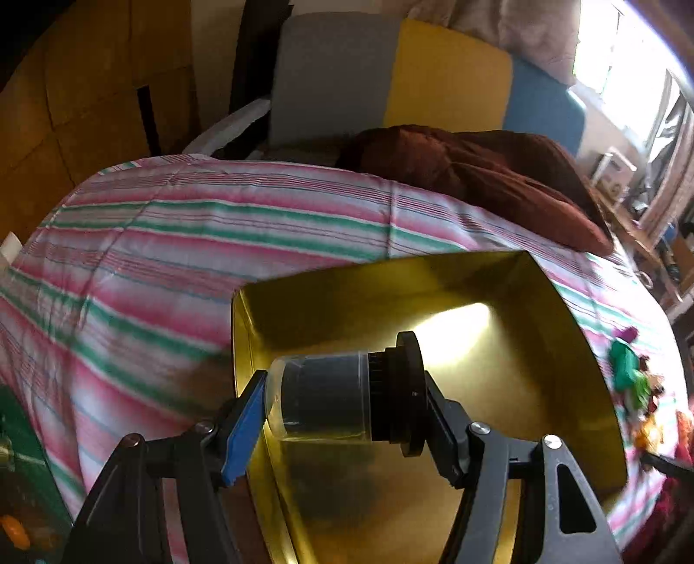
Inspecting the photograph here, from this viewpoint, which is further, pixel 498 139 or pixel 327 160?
pixel 327 160

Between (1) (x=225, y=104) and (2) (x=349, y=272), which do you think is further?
(1) (x=225, y=104)

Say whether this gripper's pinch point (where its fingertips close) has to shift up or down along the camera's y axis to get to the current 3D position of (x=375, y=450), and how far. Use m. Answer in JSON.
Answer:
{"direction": "down", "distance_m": 0.066}

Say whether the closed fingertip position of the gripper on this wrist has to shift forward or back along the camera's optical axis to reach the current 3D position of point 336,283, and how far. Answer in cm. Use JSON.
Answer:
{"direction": "forward", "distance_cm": 6.1}

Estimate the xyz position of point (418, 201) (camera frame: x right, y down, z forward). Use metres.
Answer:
(0.102, -0.137, 0.328)

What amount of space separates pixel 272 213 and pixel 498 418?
0.31m

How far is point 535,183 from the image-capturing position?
1.107ft

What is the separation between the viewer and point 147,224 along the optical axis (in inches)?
10.71

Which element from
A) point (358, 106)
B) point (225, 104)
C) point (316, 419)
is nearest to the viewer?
point (316, 419)

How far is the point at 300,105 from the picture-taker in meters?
0.67

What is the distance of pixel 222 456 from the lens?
0.06m

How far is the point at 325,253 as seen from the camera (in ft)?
0.86

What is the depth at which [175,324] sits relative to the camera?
0.20 m

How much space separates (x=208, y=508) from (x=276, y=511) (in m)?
0.11

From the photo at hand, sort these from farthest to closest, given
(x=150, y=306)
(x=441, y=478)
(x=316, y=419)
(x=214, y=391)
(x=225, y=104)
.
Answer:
(x=225, y=104)
(x=150, y=306)
(x=214, y=391)
(x=441, y=478)
(x=316, y=419)

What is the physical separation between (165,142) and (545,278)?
123.6 cm

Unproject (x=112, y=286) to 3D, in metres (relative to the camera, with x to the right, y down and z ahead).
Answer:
(-0.254, -0.019, 0.216)

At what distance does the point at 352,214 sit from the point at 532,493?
29.8cm

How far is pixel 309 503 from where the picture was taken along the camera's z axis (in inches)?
5.47

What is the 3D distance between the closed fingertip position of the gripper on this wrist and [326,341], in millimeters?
77

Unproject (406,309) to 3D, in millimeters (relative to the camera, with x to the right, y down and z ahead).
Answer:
(57, 5, 228)

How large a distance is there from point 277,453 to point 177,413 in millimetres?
83

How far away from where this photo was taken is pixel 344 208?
0.30 m

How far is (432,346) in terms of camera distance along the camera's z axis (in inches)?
8.30

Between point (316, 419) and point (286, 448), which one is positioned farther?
point (286, 448)

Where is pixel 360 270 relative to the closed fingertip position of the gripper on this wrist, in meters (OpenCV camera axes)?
(0.014, -0.058, 0.059)

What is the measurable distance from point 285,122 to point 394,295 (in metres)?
0.80
